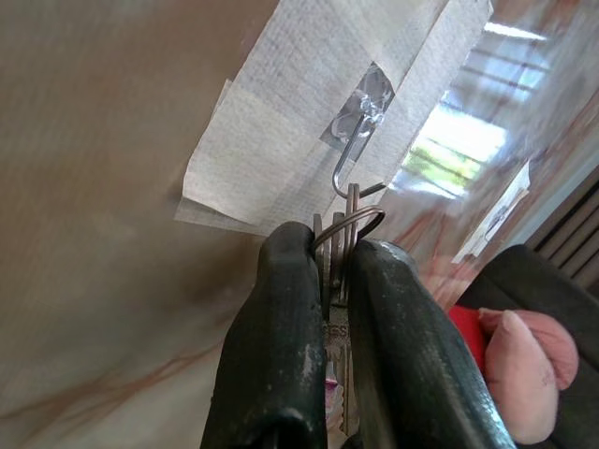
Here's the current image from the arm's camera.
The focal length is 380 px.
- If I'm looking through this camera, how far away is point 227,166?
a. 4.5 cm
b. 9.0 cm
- b. 9.0 cm
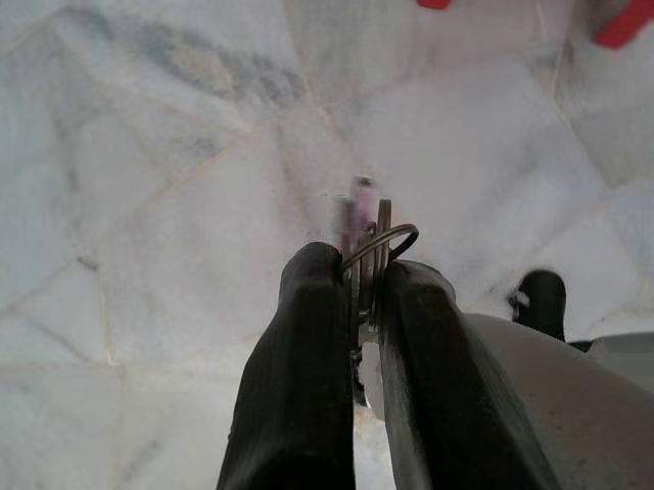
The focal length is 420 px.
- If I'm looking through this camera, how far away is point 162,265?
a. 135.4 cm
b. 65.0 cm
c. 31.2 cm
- b. 65.0 cm
